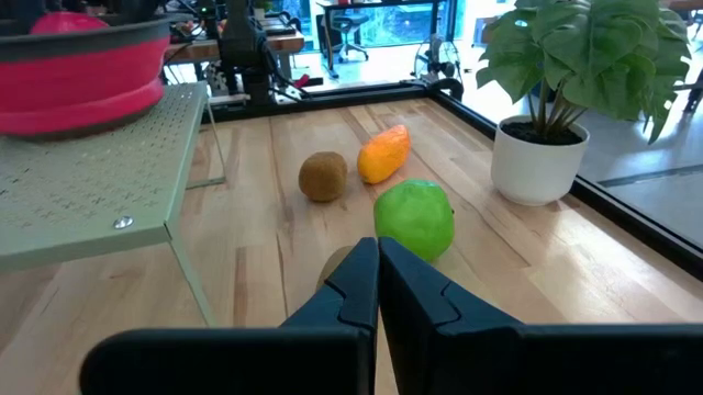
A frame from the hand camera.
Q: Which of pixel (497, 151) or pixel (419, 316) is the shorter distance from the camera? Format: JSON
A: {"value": "pixel (419, 316)"}
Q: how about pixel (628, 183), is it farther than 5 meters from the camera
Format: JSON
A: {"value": false}
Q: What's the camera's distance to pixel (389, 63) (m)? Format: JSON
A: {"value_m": 4.33}
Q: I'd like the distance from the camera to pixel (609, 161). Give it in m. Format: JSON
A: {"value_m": 2.27}
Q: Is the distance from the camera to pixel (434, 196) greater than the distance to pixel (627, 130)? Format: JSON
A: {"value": false}
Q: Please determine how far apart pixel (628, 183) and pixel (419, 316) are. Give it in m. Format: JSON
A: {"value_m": 2.54}
